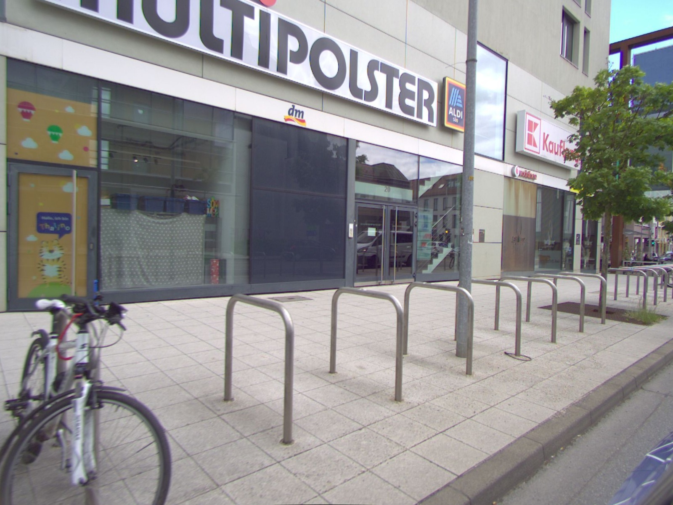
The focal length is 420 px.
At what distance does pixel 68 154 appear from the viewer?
6.57m

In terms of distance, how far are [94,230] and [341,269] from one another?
5.62m

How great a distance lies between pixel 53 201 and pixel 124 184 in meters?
3.61

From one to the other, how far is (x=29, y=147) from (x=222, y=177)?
11.9 ft

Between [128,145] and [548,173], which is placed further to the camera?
[548,173]

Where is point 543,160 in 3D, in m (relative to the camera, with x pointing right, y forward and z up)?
(8.81, 18.01, 3.77)

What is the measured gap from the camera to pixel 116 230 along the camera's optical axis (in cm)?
753

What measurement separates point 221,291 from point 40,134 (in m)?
3.93

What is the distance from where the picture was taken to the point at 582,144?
349 inches

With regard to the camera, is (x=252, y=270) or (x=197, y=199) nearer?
(x=252, y=270)

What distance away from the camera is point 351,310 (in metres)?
7.48

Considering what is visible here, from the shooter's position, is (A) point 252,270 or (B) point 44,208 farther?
(A) point 252,270

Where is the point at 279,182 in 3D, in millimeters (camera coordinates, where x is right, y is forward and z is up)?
(-1267, 9181, 1478)

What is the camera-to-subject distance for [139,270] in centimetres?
780

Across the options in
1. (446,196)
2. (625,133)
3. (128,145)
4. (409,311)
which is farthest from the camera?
(446,196)

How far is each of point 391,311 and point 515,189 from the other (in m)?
11.3

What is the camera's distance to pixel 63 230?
250 inches

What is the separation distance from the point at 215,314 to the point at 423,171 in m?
8.21

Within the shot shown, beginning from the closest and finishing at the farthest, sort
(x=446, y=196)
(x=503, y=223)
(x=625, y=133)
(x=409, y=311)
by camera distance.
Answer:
1. (x=409, y=311)
2. (x=625, y=133)
3. (x=503, y=223)
4. (x=446, y=196)

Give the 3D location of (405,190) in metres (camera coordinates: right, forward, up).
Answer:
(2.08, 12.71, 1.81)

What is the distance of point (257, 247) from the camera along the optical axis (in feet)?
29.3

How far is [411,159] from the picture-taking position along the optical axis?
40.5ft

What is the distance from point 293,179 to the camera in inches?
371
